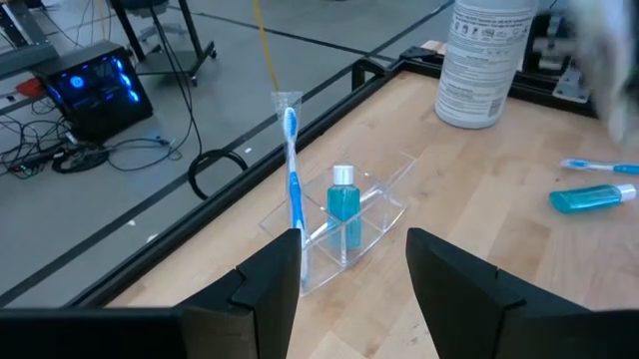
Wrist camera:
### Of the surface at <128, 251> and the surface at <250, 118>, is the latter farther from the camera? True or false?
true

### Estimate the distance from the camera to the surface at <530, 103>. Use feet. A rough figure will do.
2

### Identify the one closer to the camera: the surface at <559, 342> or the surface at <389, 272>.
surface at <559, 342>

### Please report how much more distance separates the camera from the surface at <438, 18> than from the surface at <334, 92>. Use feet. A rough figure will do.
3

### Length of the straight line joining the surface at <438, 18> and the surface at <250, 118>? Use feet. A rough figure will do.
8

